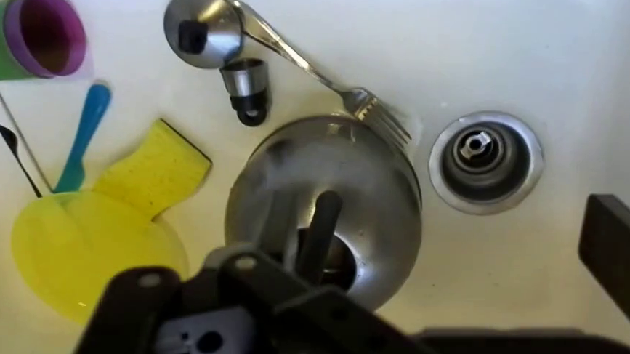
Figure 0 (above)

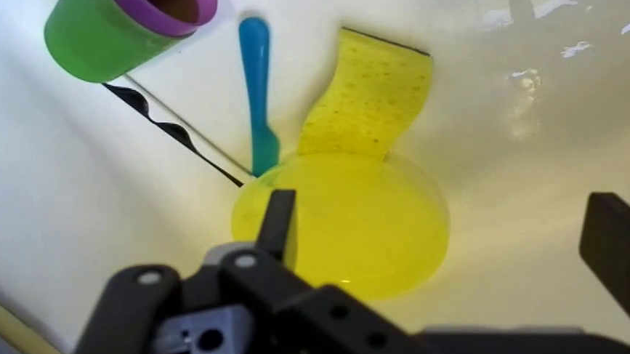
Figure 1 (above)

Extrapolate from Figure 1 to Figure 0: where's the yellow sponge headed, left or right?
left
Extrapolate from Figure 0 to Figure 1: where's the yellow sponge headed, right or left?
right
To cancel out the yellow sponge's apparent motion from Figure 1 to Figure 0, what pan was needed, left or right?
left
